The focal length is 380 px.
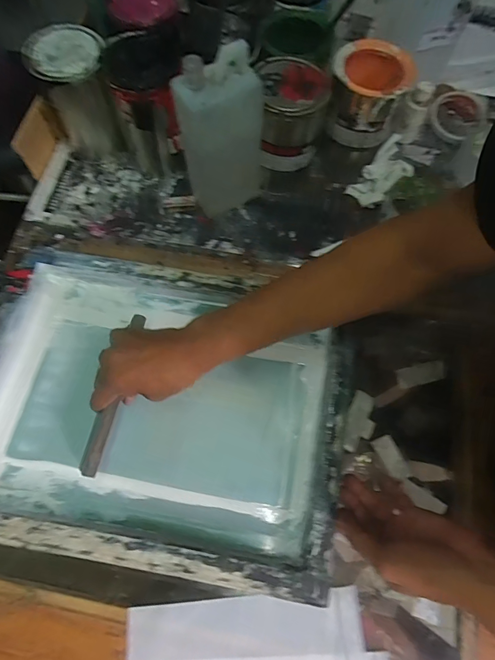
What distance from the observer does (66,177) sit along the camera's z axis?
626 millimetres

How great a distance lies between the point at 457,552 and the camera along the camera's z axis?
0.320 m

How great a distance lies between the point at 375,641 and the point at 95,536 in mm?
319

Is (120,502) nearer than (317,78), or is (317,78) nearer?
(120,502)

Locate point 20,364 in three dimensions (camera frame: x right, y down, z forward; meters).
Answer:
(-0.293, 0.045, 0.486)

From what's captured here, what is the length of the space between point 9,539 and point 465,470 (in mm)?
526

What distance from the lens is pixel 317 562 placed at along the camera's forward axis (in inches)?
15.40

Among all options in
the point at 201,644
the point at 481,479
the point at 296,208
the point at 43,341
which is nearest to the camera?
the point at 201,644

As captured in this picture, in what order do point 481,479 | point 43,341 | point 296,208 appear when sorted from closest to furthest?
point 481,479, point 43,341, point 296,208

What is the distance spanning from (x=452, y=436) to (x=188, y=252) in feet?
1.452

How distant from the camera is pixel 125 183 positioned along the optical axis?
618 millimetres

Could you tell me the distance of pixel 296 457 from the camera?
18.28 inches

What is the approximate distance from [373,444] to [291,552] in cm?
16.3

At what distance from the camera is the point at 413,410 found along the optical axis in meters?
0.493

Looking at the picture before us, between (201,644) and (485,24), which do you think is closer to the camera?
(201,644)

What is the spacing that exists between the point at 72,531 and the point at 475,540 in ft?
1.288

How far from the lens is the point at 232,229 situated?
59.0 centimetres

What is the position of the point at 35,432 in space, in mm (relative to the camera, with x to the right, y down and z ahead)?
(-267, 129, 475)

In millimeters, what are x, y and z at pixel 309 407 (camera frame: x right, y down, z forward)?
(80, 99, 484)

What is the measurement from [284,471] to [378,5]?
650 mm

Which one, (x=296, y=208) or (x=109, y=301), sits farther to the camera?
(x=296, y=208)

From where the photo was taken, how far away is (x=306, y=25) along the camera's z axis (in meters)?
0.556

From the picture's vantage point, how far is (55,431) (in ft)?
1.564
